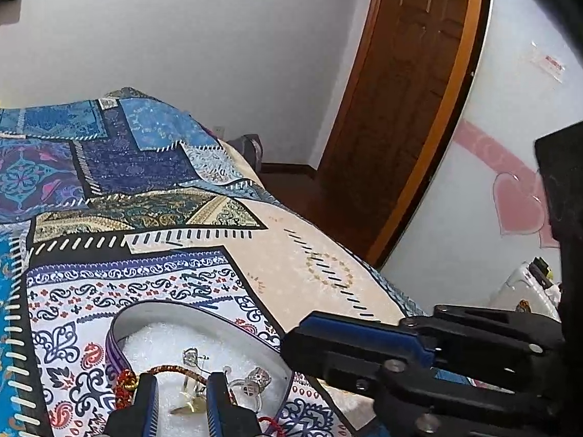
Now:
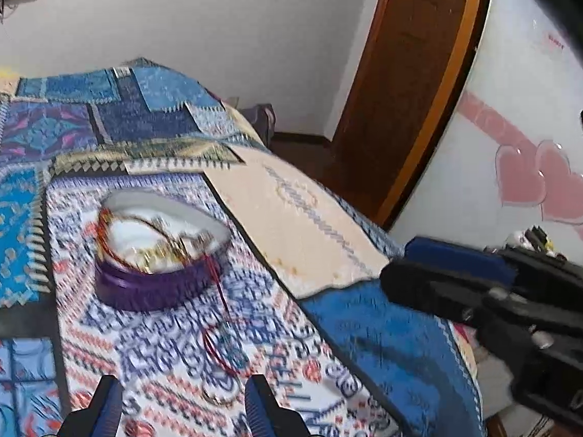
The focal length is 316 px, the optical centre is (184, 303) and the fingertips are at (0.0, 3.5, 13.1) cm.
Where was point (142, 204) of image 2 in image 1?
[164, 318]
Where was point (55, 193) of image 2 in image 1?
[38, 290]
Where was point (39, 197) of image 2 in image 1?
[16, 293]
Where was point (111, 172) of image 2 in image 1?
[108, 250]
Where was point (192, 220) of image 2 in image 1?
[236, 347]
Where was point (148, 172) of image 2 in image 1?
[156, 250]
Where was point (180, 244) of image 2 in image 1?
[229, 393]
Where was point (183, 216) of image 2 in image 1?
[221, 337]
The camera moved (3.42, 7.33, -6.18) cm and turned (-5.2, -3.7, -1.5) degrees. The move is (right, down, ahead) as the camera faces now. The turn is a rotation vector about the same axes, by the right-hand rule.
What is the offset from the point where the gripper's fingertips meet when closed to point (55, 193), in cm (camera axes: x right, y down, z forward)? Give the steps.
In image 1: (38, 290)
Lens distortion: too large to triangulate
Estimated depth ≈ 26.5 cm
Right of the camera ≈ -12.1 cm
Down from the camera ≈ -10.4 cm
Offset = (right, down, depth) − fingertips = (-12.1, -10.4, 26.5) − (0.0, 3.5, 13.1) = (-12.1, -13.9, 13.4) cm
Would closing now pinch that exact spot? no
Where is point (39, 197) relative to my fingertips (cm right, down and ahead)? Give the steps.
In image 1: (16, 293)
Lens distortion: too large to triangulate
Estimated depth ≈ 26.6 cm
Right of the camera ≈ -13.8 cm
Down from the camera ≈ -10.2 cm
Offset = (right, down, depth) − fingertips = (-13.8, -10.2, 26.6) − (0.0, 3.5, 13.1) = (-13.8, -13.7, 13.5) cm
Would closing now pinch that exact spot? no
